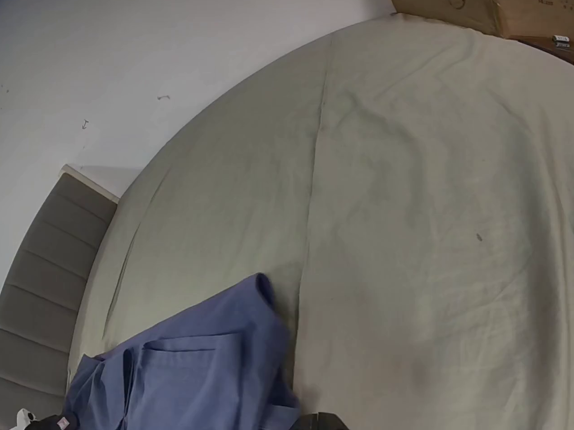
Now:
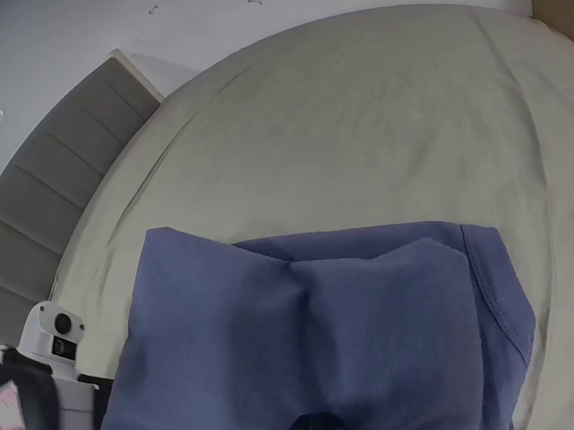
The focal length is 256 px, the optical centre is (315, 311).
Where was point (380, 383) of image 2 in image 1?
[215, 367]
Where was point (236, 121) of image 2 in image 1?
[163, 228]
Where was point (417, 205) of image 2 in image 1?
[238, 268]
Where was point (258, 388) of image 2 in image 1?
[177, 385]
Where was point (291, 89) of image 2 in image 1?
[190, 193]
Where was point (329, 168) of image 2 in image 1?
[203, 258]
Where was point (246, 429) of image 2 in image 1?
[176, 407]
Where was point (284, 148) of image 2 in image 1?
[185, 249]
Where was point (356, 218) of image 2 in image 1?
[213, 287]
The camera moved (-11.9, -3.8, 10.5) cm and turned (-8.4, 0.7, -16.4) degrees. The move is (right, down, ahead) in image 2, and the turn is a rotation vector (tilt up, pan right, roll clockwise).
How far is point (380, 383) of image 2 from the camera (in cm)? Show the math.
Same point in image 1: (215, 367)
Lens distortion: too large to triangulate
Depth by eye: about 9.9 cm
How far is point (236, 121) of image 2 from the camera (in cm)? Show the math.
Same point in image 1: (163, 228)
Lens distortion: too large to triangulate
Depth by eye: about 25.5 cm
